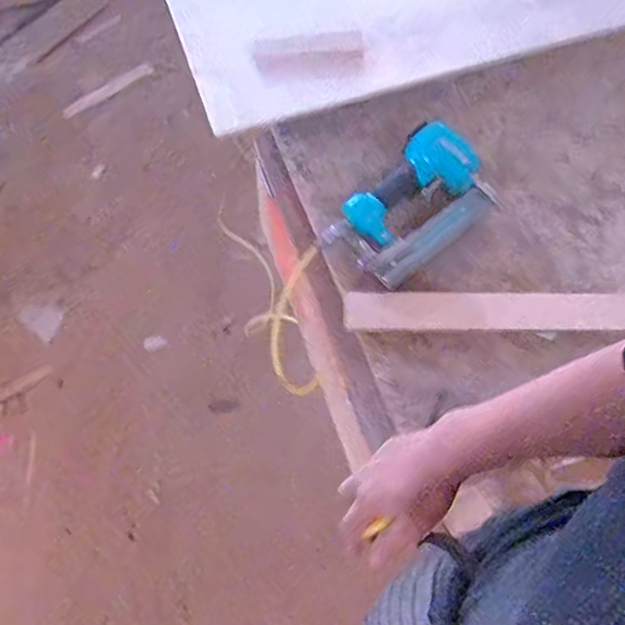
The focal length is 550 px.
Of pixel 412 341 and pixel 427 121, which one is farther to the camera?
pixel 427 121

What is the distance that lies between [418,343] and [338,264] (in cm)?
15.1

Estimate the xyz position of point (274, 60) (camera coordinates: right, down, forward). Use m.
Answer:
(-0.057, -0.383, 0.844)

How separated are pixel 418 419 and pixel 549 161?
1.184 ft

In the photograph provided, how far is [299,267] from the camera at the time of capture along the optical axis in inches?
29.26

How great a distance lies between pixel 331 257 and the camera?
2.408ft

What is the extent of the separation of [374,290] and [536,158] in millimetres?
265

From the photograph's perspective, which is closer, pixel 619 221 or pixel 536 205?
pixel 619 221

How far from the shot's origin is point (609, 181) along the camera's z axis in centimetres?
63.5

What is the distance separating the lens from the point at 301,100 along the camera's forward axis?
0.88m

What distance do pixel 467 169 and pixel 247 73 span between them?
1.253 ft

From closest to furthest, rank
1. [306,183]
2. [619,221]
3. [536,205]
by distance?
[619,221] < [536,205] < [306,183]

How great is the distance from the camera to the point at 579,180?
2.201ft

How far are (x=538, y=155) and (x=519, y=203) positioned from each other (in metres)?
0.07

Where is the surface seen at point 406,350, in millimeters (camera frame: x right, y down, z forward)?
(116, 47, 674)

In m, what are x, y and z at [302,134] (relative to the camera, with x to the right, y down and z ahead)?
(-0.015, -0.276, 0.861)

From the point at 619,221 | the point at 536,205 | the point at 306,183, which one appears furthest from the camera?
the point at 306,183

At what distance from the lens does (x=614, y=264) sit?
2.276 feet

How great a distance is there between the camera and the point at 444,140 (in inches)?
29.07

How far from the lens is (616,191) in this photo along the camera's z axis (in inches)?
24.65

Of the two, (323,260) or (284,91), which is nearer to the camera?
(323,260)

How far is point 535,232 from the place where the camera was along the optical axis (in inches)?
29.31
